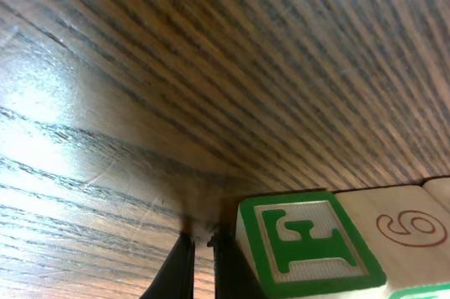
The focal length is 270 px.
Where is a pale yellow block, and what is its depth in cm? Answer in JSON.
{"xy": [422, 256], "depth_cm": 6.8}
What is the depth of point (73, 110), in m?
0.06
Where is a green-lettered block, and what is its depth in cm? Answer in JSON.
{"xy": [310, 257], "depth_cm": 6.9}
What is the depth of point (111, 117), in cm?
6.3
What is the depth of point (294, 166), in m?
0.08
